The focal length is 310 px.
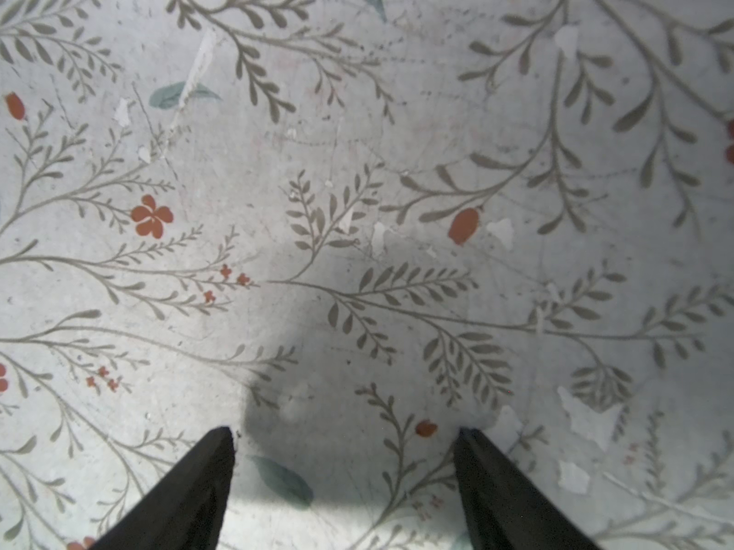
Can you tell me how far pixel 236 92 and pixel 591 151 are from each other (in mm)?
109

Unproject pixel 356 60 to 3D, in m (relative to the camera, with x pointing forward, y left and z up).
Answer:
(0.094, 0.003, 0.062)

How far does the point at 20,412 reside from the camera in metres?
0.109

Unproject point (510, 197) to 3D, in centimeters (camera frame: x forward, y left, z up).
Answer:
(9.5, -4.2, 2.2)

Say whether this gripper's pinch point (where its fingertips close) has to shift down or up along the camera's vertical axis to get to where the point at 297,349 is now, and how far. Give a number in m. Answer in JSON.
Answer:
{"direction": "up", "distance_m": 0.026}

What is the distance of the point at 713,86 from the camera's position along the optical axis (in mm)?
90

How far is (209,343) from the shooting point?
0.338ft

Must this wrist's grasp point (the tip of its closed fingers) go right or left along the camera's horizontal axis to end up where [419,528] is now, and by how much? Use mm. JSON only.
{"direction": "right", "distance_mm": 22}

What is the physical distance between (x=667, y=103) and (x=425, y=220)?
72 mm

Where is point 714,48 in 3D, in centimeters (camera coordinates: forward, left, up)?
(8.9, -9.4, 5.7)

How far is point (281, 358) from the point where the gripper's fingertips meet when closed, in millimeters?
34

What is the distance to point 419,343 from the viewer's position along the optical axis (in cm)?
9.9

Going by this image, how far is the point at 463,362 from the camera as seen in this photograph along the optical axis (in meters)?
0.099

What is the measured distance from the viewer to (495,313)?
97mm

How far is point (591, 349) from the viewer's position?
97mm

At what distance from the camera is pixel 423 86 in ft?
0.307

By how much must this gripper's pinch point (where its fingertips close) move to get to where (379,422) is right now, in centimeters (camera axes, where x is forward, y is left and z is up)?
(0.6, -0.9, 0.4)

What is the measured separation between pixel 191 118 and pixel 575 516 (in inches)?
6.68

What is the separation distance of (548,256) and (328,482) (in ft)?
0.321

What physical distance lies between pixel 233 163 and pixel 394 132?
0.053 meters

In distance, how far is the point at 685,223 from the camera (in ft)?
0.304

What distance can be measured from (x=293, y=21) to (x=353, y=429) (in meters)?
0.123
